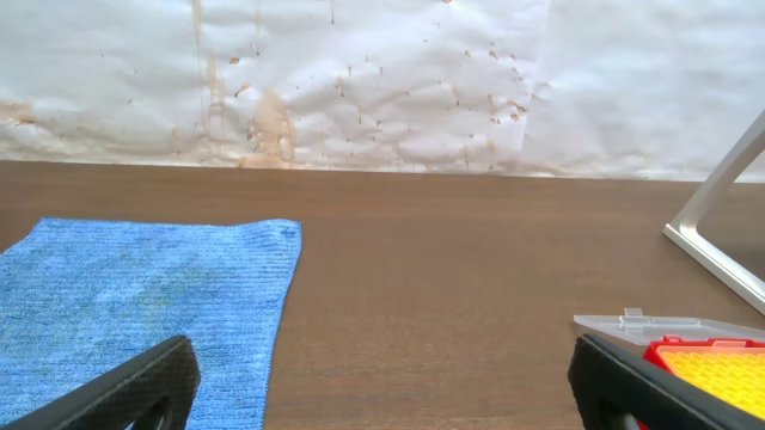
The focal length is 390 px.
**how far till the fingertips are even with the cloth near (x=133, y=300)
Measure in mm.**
Along the gripper's pointing direction, the cloth near (x=133, y=300) lies ahead of the fingertips by 191 millimeters.

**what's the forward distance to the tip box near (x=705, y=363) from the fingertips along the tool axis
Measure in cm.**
Along where the gripper points, the separation between its tips and the tip box near (x=705, y=363) is 12.0 centimeters.

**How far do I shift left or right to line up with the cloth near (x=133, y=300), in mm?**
Lining my fingers up with the cloth near (x=133, y=300) takes a sideways move of 230 millimeters to the left.

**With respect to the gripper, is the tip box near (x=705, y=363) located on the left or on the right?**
With respect to the fingers, the tip box near (x=705, y=363) is located on the right.

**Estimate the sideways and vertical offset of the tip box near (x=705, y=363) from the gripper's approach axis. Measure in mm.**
The sideways and vertical offset from the gripper's axis to the tip box near (x=705, y=363) is 205 millimeters to the right and 119 millimeters down.

